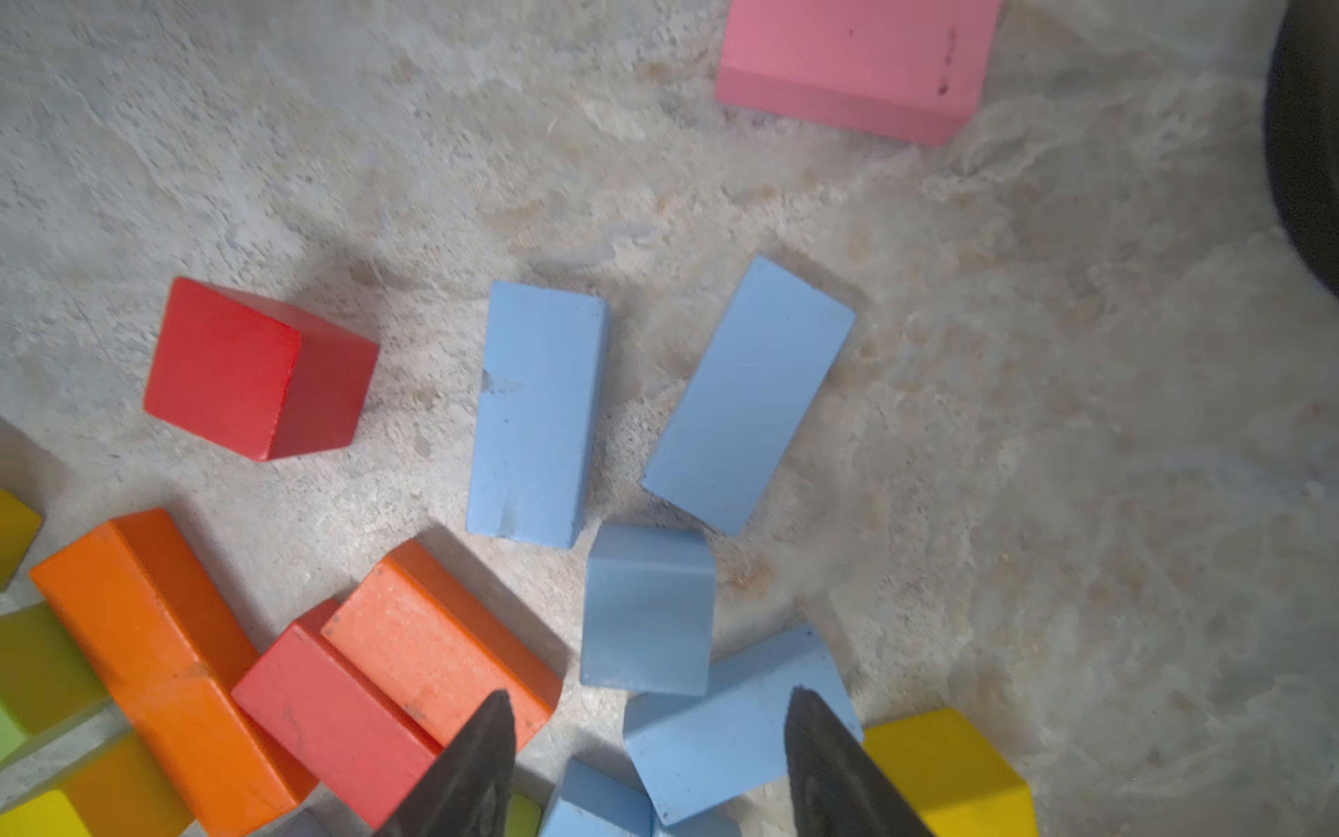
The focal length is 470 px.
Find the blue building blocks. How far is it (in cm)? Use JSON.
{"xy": [537, 412], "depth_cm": 12.2}
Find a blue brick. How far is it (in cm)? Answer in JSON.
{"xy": [725, 731], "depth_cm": 12.9}
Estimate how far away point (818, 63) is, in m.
0.11
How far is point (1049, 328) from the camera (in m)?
0.13
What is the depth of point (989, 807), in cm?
11.4
